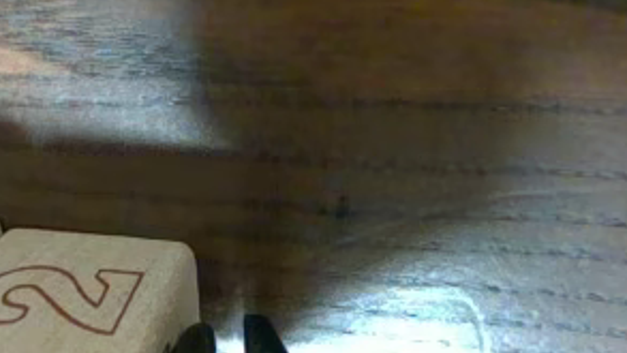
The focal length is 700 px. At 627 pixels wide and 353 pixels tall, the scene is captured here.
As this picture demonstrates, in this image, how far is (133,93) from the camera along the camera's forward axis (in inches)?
3.41

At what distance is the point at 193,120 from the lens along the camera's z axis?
8.8 cm

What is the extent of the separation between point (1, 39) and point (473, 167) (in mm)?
62

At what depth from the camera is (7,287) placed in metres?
0.086

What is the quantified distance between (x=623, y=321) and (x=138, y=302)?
0.199 feet

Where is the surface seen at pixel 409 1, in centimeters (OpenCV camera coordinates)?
(1.0, -2.0, 7.8)

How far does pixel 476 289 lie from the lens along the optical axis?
0.095 metres

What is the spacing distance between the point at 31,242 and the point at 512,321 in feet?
0.216

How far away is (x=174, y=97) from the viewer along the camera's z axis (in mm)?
86

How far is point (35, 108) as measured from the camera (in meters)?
0.089

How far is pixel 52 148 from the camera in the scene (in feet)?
0.300

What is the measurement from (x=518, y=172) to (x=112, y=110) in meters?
0.051

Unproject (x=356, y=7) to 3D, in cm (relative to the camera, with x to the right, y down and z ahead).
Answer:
(0.5, -1.9, 7.9)

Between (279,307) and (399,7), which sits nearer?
(399,7)

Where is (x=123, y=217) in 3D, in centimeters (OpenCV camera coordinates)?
(-2.7, 0.6, 9.5)

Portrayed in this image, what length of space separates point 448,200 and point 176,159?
0.035 meters

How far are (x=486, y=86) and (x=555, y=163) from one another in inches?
0.49

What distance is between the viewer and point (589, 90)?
3.20 inches

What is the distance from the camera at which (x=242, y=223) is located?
94 millimetres
